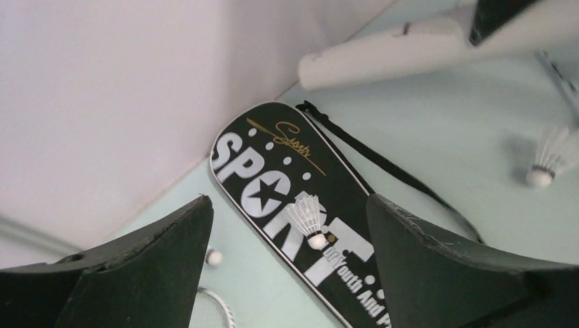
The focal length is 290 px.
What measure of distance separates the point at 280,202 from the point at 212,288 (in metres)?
0.188

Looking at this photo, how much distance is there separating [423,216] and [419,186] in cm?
5.1

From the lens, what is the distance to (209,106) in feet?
2.261

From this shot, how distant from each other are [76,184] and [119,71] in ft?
0.856

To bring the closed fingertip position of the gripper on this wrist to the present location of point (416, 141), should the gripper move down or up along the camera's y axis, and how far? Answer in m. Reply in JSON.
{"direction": "up", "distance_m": 0.058}

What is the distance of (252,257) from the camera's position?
1.673 ft

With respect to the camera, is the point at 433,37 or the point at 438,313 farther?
the point at 433,37

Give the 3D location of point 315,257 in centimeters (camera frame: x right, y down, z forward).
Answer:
(3.6, 14.3, 45.5)

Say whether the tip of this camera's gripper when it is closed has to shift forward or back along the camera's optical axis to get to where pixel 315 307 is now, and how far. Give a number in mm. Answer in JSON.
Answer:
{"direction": "forward", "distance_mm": 271}

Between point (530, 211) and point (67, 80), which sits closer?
point (530, 211)

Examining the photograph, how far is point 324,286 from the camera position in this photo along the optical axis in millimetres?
423

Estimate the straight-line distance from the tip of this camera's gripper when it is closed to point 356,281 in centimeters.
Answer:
31.4

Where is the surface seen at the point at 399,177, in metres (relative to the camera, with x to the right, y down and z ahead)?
(0.179, 0.021, 0.486)

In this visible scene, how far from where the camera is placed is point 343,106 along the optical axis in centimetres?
63.9

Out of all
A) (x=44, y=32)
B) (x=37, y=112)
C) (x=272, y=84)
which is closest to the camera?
(x=44, y=32)

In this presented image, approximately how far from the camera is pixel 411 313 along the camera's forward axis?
94mm

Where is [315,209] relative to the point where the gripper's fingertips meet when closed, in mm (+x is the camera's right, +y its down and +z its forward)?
(43, 57, 341)

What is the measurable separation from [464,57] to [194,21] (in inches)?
19.34

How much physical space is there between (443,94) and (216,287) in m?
0.543

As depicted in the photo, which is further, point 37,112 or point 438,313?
point 37,112

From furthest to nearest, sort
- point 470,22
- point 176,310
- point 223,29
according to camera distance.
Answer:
1. point 223,29
2. point 470,22
3. point 176,310

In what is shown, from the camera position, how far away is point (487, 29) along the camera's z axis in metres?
0.300

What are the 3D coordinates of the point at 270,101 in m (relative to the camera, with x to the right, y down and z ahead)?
(-0.053, -0.155, 0.719)

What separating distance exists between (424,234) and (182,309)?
3.58 inches

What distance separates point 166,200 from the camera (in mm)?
694

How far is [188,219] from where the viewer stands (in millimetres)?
114

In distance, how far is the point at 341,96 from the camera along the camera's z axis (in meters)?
0.661
